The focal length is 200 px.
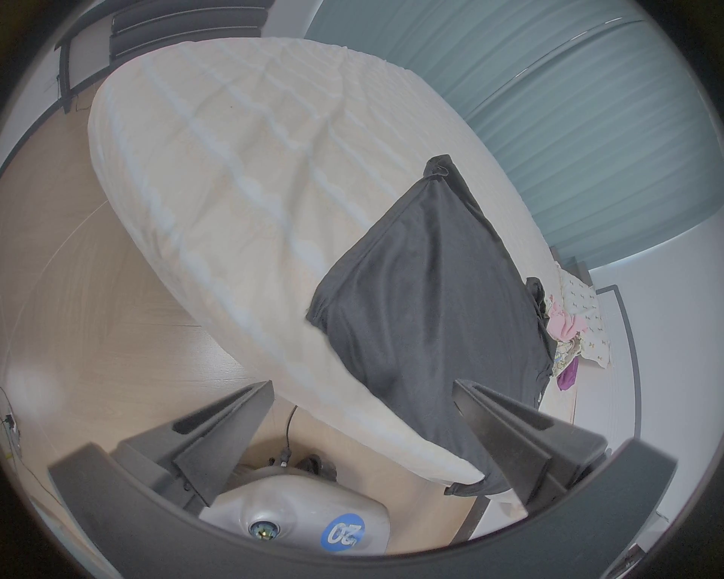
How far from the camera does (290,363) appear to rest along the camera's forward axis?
0.446ft

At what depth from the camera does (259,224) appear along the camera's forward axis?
0.452 feet

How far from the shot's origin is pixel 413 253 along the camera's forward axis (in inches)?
8.28

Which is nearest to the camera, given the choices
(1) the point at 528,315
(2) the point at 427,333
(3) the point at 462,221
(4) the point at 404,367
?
(4) the point at 404,367

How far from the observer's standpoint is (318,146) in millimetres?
191

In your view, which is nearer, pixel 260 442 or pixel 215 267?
pixel 215 267

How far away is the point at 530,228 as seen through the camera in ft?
2.54

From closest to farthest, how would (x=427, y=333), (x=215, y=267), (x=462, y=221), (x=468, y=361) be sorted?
(x=215, y=267) < (x=427, y=333) < (x=468, y=361) < (x=462, y=221)

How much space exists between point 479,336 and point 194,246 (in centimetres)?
33.1

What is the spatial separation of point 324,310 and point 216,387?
485mm

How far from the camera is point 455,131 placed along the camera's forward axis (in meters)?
0.57

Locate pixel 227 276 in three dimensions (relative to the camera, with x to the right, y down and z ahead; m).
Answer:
(-0.096, -0.010, 0.125)

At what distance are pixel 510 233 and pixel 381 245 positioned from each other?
526 mm

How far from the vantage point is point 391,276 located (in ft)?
0.61

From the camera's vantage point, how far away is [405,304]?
186mm

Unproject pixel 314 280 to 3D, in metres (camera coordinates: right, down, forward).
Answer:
(-0.037, -0.007, 0.153)

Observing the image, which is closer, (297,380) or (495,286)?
(297,380)

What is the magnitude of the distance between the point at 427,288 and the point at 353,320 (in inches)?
3.93

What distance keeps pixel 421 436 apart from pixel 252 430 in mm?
164

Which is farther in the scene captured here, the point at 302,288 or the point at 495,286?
the point at 495,286

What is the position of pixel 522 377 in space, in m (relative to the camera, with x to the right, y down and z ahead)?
(0.320, 0.176, 0.300)

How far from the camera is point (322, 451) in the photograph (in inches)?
18.65

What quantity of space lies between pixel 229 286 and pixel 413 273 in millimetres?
169
